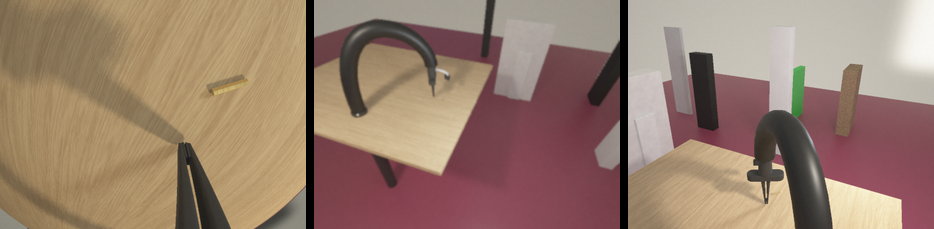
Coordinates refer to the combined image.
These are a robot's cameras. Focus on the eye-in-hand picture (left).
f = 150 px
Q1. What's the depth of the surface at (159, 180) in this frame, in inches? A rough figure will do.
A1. 7 in.

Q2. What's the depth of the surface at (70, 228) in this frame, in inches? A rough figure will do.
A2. 12 in.

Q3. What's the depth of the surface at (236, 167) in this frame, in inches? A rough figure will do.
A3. 7 in.

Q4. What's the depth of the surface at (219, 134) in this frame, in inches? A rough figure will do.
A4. 6 in.

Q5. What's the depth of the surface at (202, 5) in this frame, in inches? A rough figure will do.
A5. 4 in.

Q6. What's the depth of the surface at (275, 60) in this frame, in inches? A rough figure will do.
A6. 4 in.

